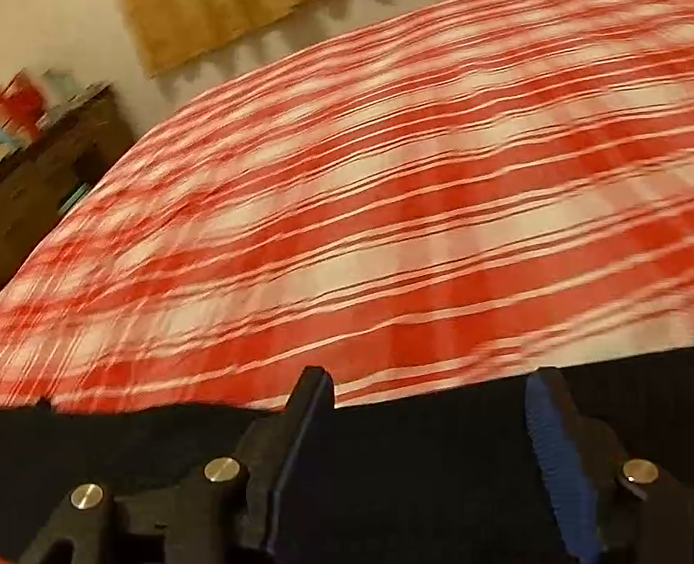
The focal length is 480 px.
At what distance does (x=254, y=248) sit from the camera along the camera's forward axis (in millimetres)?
482

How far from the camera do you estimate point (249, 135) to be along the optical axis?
817 millimetres

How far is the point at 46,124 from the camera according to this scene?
212.6 centimetres

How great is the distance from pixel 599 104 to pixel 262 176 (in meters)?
0.429

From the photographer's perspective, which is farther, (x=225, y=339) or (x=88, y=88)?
(x=88, y=88)

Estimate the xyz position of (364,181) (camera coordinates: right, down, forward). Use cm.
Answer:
(1.7, -10.5, 49.1)

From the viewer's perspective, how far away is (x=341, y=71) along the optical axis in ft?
3.097

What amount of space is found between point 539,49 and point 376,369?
576mm

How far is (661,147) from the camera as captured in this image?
0.331m

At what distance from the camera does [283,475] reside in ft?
0.249

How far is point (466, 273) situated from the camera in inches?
12.50

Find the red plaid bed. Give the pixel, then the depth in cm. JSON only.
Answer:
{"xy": [500, 201], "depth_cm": 36.9}

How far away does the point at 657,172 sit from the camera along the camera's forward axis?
30.9 cm

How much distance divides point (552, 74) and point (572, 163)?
0.235 meters

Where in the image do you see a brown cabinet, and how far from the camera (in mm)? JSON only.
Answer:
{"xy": [34, 186], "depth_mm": 1850}

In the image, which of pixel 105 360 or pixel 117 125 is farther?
pixel 117 125

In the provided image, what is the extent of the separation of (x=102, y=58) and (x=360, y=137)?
2.535m

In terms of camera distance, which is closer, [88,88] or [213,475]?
[213,475]

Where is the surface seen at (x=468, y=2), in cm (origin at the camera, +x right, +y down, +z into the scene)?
(30.5, -75.4, 109.9)
